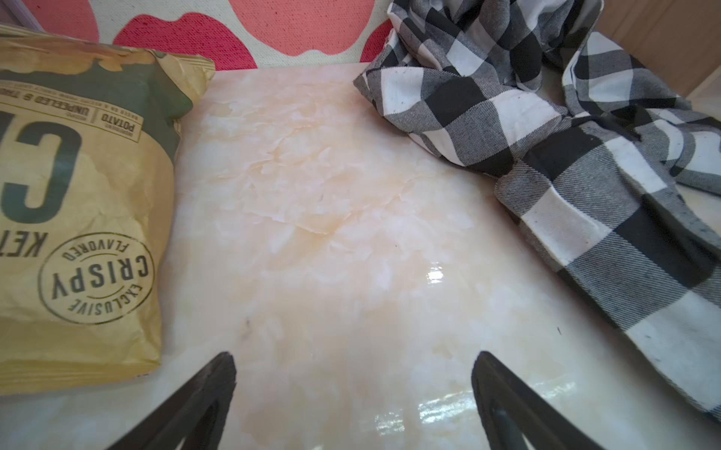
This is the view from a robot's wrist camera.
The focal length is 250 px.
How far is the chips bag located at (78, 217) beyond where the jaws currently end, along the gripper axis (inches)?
2.2 inches

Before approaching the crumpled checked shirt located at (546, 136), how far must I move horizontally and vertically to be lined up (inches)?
5.2 inches right, then 2.3 inches up

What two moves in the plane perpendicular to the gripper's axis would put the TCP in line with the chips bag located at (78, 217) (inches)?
5.8 inches left, then 1.2 inches up

